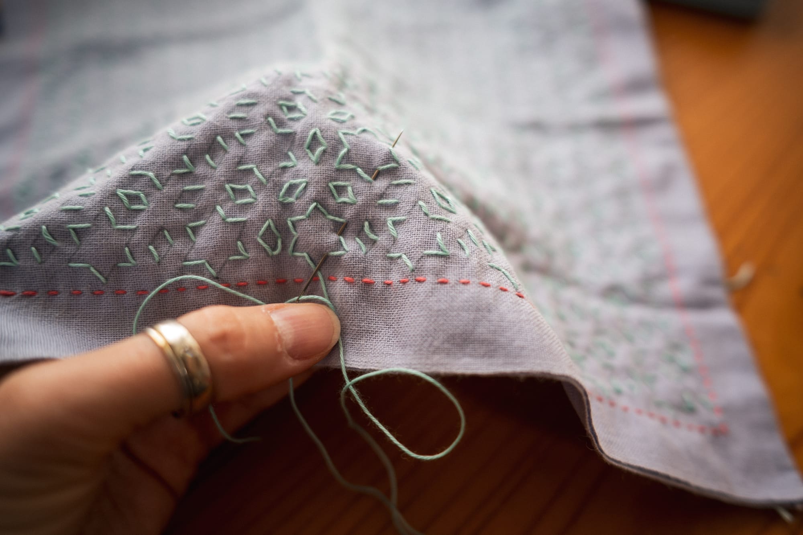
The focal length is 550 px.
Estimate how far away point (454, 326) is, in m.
0.122
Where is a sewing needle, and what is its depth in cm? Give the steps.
Pixel: (318, 266)
Opposite edges: (296, 301), (399, 134)
Size in pixels = √((399 - 296)² + (301 - 134)²) = 196 px
Actual size ≈ 4.6 cm
Depth = focal length × actual size / size in pixels = 550 × 4.6 / 196 = 12.9 cm
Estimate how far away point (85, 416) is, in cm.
10.6
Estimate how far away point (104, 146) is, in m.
0.185
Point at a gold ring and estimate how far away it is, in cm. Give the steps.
Pixel: (184, 364)
Opposite edges: (166, 321), (202, 407)
Size in pixels = √((202 - 166)² + (407 - 321)²) = 93 px
Actual size ≈ 1.9 cm
Depth = focal length × actual size / size in pixels = 550 × 1.9 / 93 = 11.2 cm
